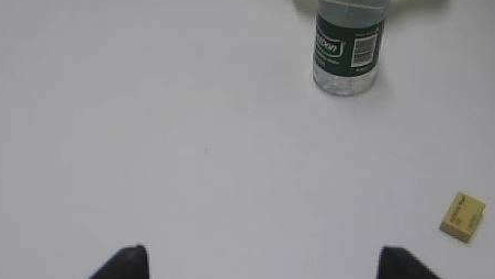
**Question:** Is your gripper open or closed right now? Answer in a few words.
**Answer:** It is open.

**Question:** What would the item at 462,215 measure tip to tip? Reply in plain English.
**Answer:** Best guess, 3.4 cm.

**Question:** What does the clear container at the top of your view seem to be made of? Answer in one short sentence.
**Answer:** It seems to be made of clear plastic.

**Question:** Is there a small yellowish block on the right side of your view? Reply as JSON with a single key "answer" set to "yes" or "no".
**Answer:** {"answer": "yes"}

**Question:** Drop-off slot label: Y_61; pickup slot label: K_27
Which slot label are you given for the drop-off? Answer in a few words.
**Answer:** Y_61

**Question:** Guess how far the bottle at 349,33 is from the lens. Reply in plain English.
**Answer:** Roughly 44.0 cm.

